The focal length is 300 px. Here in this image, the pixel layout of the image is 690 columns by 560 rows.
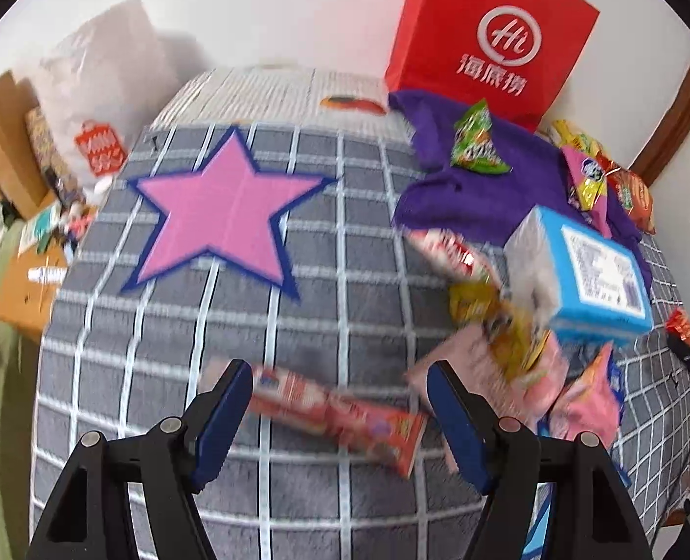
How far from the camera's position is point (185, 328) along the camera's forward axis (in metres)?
0.160

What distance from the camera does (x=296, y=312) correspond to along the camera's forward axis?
7.10 inches

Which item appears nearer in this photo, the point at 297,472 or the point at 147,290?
the point at 297,472

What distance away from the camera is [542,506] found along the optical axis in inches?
5.06

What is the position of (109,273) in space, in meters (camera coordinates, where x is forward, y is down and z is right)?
(0.166, -0.005, -0.167)

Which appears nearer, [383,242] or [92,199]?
[383,242]

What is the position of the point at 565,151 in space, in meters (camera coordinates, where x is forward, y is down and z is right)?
(0.307, -0.181, 0.308)

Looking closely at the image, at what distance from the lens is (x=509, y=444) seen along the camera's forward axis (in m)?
0.063

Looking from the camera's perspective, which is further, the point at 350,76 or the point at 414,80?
the point at 350,76

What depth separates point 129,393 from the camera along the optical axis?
0.131 m

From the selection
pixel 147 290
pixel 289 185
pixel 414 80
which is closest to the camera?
pixel 147 290

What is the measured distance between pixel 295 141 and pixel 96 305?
8.69 inches

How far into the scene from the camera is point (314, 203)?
0.229 meters

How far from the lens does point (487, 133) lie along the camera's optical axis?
10.30 inches

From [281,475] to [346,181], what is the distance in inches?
8.75

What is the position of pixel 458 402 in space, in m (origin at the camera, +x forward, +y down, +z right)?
(0.083, 0.038, 0.035)

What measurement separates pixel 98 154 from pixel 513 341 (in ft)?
1.755

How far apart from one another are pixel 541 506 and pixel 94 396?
30.0 centimetres

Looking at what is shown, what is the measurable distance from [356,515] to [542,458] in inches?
4.34

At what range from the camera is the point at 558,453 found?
5.9cm

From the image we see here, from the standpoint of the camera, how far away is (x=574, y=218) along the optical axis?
0.973 feet

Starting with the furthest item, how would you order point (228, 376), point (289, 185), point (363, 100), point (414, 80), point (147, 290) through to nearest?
point (363, 100) → point (414, 80) → point (289, 185) → point (147, 290) → point (228, 376)

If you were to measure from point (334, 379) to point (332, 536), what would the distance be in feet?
0.301
